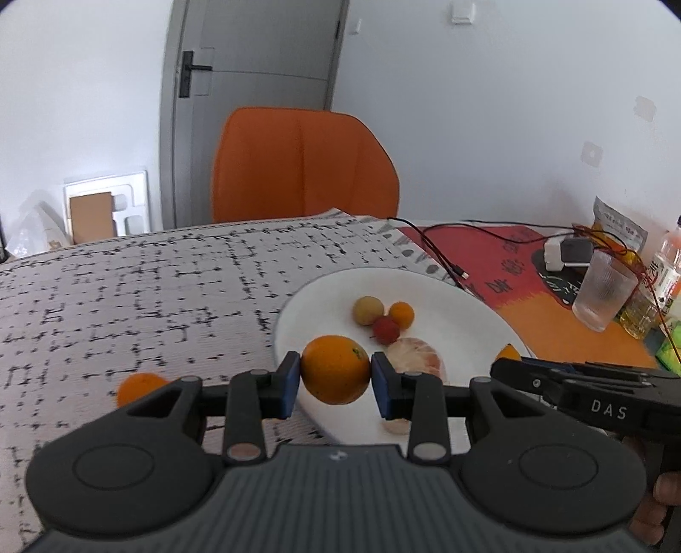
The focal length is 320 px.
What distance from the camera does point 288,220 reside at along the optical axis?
0.47 meters

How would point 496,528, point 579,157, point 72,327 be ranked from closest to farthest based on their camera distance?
point 496,528, point 72,327, point 579,157

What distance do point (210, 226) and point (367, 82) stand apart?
1232 millimetres

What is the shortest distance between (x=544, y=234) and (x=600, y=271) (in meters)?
0.41

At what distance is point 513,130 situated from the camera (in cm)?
71.9

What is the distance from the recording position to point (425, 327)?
0.29 m

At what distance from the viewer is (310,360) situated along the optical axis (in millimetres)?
138

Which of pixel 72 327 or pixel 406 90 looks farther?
pixel 406 90

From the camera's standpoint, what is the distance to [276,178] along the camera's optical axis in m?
0.66

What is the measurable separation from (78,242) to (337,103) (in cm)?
152.7

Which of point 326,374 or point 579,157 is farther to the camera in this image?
point 579,157

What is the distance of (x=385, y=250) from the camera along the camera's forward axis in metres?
0.42

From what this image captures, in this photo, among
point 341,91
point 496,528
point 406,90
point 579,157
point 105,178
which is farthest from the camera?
point 341,91

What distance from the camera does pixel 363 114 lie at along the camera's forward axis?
132.0 cm

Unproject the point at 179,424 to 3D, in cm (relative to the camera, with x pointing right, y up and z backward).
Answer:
(-3.9, -3.5, -6.6)

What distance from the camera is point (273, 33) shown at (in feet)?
3.86

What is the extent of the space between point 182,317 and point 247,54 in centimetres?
150.6

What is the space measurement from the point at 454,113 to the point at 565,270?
0.66 meters

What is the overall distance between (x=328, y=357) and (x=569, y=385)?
0.13 metres

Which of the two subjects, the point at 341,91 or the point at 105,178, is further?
the point at 341,91

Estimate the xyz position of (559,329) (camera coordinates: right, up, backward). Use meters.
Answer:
(0.301, -0.061, -0.351)

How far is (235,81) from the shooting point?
1.25 metres

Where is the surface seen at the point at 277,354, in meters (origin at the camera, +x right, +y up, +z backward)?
(-0.038, -0.045, -0.195)
